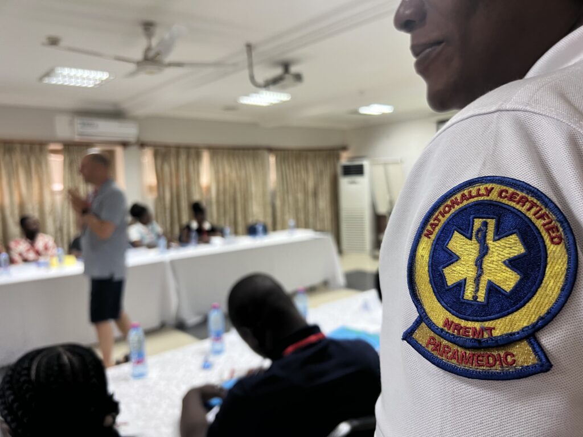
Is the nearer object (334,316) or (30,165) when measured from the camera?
(334,316)

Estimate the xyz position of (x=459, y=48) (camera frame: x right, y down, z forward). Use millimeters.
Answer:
(150, -152, 379)

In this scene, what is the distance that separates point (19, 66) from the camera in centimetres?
388

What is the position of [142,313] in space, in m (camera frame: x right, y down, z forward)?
(-1.35, 0.86, 3.85)

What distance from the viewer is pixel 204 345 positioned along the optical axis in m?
2.24

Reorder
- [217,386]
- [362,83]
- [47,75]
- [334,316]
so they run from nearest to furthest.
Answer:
[217,386], [334,316], [47,75], [362,83]

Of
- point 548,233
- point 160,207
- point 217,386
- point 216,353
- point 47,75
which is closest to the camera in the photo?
point 548,233

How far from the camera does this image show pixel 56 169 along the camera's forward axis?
18.4 ft

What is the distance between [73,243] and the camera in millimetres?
4586

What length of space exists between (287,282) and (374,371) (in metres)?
3.79

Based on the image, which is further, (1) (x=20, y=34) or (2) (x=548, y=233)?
(1) (x=20, y=34)

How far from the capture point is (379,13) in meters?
2.82

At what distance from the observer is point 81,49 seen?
3186 millimetres

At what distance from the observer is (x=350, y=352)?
1.21 metres

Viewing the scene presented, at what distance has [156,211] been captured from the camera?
639cm

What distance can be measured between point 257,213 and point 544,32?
23.6 feet

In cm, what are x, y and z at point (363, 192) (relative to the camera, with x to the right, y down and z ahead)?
(138, -50, 812)

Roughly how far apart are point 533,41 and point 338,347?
103 cm

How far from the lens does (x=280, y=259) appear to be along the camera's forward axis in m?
4.87

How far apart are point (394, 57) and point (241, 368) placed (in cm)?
326

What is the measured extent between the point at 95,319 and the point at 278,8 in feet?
8.06

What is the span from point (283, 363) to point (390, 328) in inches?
33.9

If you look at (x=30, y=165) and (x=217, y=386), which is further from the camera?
(x=30, y=165)
